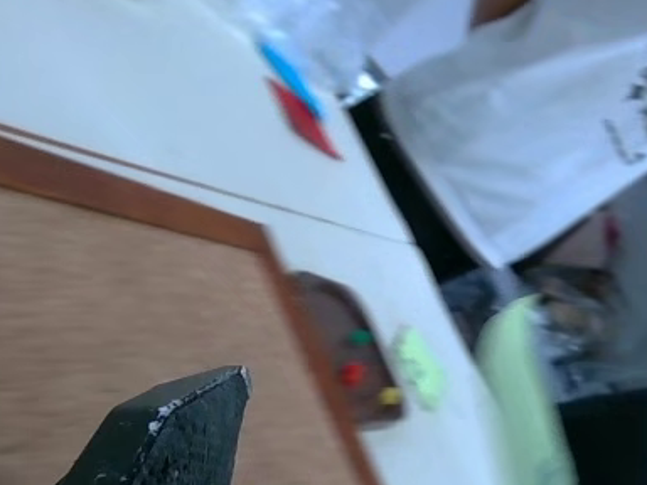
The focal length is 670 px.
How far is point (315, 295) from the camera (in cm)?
35.2
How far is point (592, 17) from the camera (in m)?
0.901
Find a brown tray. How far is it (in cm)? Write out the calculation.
Position in the image: (332, 305)
Edges: (323, 278), (385, 423)
Size in pixels = √((385 - 323)² + (423 - 278)²) = 158 px
True size ≈ 8.8 cm
Distance = focal length · true size / size in pixels = 670 · 8.8 / 158 = 37.3 cm
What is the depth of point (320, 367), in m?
0.310
